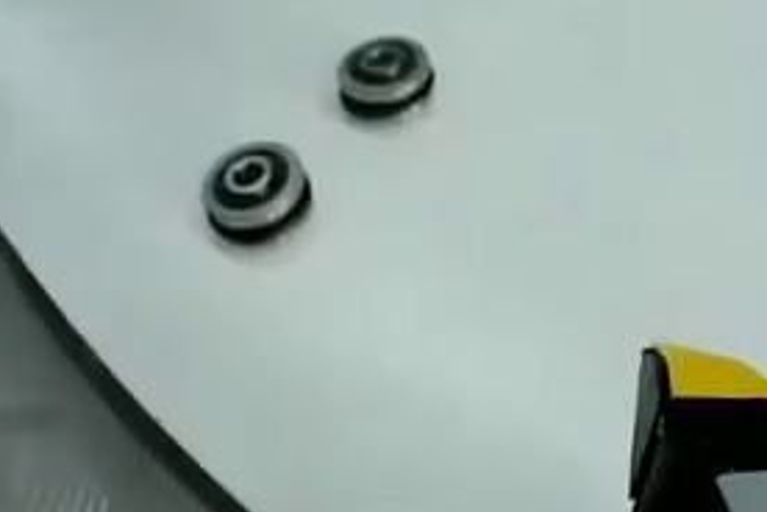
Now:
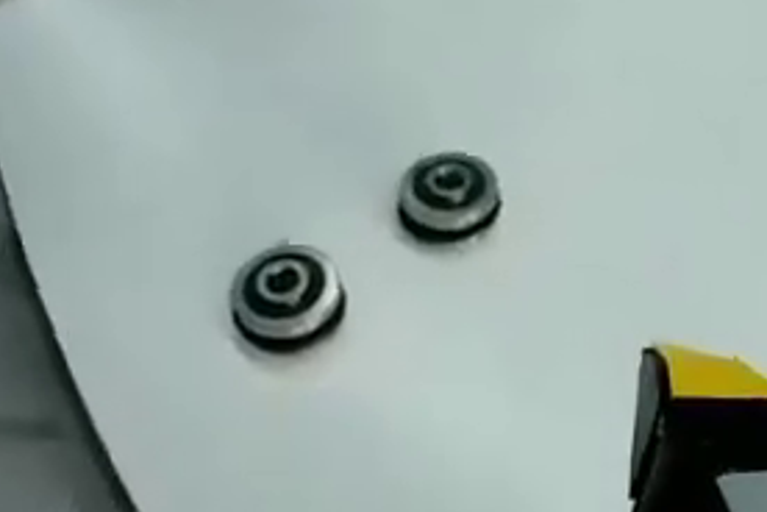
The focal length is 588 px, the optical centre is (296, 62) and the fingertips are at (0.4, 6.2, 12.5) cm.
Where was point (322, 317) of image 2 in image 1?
[290, 202]
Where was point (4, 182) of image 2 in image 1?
out of view
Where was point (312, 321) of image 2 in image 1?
[282, 206]
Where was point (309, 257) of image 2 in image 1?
[270, 151]
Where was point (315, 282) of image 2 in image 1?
[278, 171]
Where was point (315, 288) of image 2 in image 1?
[279, 176]
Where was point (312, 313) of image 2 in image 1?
[280, 199]
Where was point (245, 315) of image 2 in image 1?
[218, 212]
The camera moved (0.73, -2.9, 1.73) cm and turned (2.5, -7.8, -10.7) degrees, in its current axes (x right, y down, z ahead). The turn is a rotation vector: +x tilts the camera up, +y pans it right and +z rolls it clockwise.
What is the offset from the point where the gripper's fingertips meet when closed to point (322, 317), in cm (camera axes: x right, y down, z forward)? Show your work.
Same point in image 1: (290, 202)
Lens distortion: too large to triangulate
Depth: about 19.2 cm
Right of the camera: about 0.9 cm
Down from the camera: about 8.9 cm
From the fingertips = (right, down, depth) - fingertips = (0.9, 8.9, 19.2) - (0.4, 6.2, 12.5) = (0.5, 2.7, 6.7) cm
If I closed now, would that point be between the fingertips? no
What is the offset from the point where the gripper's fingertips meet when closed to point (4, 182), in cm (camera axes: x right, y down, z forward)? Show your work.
Same point in image 1: out of view, so can't triangulate
Depth: about 31.9 cm
Right of the camera: about -17.6 cm
Down from the camera: about 7.2 cm
From the fingertips = (right, down, depth) - fingertips = (-17.6, 7.2, 31.9) - (0.4, 6.2, 12.5) = (-18.0, 1.0, 19.4) cm
If I closed now, would that point be between the fingertips? no
